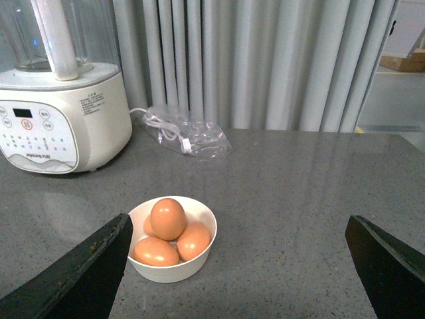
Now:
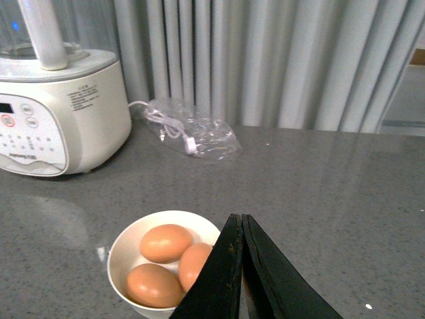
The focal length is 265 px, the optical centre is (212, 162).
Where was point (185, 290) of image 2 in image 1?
[183, 257]
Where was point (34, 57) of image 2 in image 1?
[49, 70]
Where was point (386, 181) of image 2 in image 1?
[360, 172]
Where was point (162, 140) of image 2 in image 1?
[160, 142]
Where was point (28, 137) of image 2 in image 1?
[43, 139]
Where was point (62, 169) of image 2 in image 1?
[72, 166]
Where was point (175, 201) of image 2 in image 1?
[173, 192]
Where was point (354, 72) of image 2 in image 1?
[330, 78]
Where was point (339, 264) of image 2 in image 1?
[313, 237]
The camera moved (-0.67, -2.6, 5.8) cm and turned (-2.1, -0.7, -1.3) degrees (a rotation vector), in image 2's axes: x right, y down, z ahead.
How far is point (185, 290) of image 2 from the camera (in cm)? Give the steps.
Same point in image 1: (183, 257)
Lens distortion: small
With the camera's turn undone = (183, 257) rotated by (2.1, 0.7, 1.3) degrees = (185, 245)
Shift in y = 245 - 290 = -45 px
Pixels from centre = 245 - 162 = 83 px
Depth = (focal length * move down - pixels from centre * move ahead) / shift = (265 * (-2.6) - 83 * 5.8) / (-45) = (-689 - 481.4) / (-45) = -1170.4 / (-45) = 26.0 cm
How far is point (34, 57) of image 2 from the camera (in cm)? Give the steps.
Same point in image 1: (49, 70)
Lens distortion: small
With the camera's turn undone = (49, 70) rotated by (2.1, 0.7, 1.3) degrees = (53, 56)
Shift in x = 53 - 34 = 19 px
Pixels from centre = 53 - 212 = -159 px
Depth = (focal length * move right - pixels from centre * move ahead) / shift = (265 * (-0.67) - (-159) * 5.8) / 19 = (-177.55 - (-922.2)) / 19 = 744.65 / 19 = 39.2 cm
